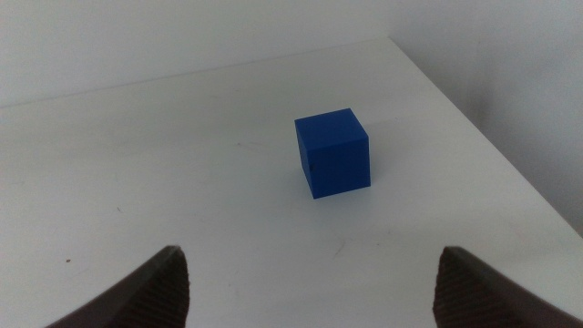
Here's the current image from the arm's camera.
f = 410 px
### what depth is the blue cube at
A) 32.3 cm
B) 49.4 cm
A) 32.3 cm

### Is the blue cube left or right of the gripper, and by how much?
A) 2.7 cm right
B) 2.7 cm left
A) 2.7 cm right

